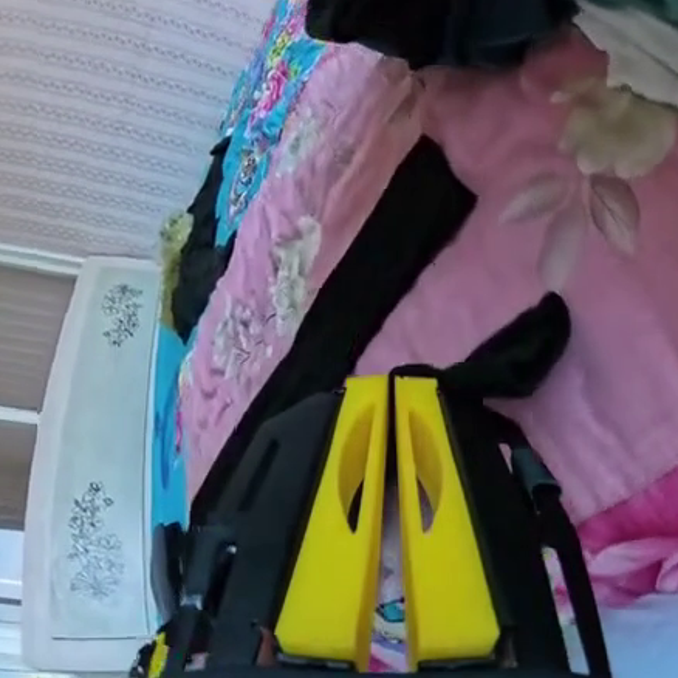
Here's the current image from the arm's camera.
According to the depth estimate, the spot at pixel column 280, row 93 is 1.23 metres from the camera.
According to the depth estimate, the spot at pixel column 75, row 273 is 2.73 metres from the camera.
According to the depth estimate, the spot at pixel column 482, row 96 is 0.40 metres from the camera.
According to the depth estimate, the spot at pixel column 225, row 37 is 1.94 metres from the camera.
